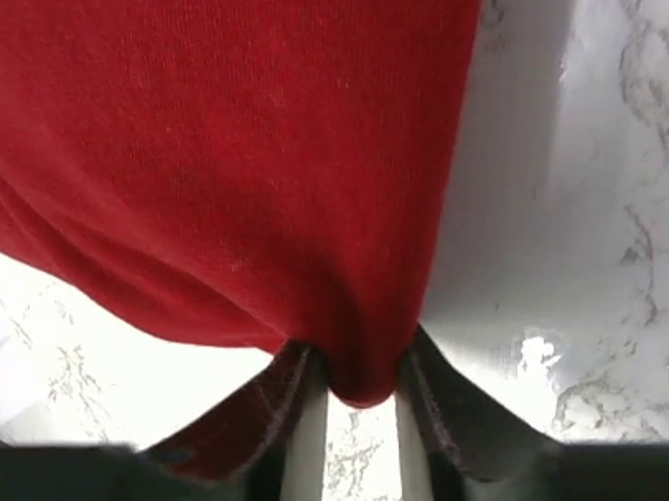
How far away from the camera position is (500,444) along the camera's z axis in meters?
0.08

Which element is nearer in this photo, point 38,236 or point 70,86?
point 70,86

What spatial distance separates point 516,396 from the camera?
14.6 cm

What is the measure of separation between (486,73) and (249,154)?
52mm

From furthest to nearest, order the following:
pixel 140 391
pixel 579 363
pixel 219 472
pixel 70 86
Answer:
pixel 140 391, pixel 70 86, pixel 579 363, pixel 219 472

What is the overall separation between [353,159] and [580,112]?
4.1 cm

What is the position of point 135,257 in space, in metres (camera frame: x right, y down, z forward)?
(-0.053, 0.002, 0.177)

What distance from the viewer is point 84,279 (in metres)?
0.20

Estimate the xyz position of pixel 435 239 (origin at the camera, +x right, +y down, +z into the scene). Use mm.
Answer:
(21, -2, 129)

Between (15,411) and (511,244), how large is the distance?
1.213ft

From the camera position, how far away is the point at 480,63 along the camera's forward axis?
111 mm

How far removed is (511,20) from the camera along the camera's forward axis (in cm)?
10.4

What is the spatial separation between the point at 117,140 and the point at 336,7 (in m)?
0.07

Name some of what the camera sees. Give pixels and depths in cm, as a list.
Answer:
- shirt (177, 60): 13.3 cm

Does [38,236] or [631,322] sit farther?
[38,236]

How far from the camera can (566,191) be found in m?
0.11

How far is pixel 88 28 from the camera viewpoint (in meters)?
0.14

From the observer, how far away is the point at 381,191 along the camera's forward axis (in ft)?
0.40
